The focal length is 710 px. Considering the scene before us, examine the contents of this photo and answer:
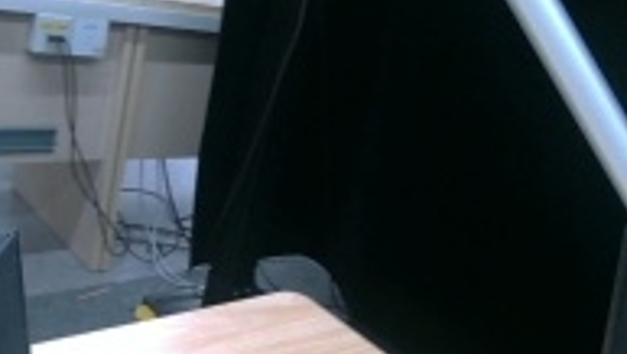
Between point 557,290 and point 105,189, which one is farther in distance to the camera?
point 105,189

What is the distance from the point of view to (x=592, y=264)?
129.3cm

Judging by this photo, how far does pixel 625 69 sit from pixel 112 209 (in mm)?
1183

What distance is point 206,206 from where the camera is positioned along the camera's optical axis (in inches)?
65.19

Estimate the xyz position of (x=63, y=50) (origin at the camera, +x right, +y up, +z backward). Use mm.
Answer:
(-546, 276, -1509)

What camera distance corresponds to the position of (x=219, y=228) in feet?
5.480

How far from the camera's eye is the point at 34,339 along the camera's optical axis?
145.0cm

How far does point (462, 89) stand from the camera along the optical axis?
4.816 feet

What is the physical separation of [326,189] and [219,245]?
297 millimetres

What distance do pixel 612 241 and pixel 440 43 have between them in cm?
51.8

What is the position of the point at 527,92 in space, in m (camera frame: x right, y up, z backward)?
(0.393, 0.154, -1.365)

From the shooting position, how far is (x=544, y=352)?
1365mm

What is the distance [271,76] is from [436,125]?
367mm

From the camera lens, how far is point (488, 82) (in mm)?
1423

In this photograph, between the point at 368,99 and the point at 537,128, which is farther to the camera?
the point at 368,99

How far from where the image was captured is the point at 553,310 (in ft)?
4.424

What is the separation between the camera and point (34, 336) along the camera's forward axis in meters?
1.459

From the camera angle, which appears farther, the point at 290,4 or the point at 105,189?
the point at 105,189

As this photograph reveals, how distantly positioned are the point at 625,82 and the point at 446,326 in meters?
0.605

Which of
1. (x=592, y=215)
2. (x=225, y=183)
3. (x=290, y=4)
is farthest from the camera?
(x=225, y=183)

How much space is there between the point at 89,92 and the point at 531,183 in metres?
0.975

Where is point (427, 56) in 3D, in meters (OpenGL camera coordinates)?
(0.232, 0.249, -1.524)

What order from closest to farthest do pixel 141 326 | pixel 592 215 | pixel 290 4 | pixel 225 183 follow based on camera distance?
pixel 141 326 → pixel 592 215 → pixel 290 4 → pixel 225 183
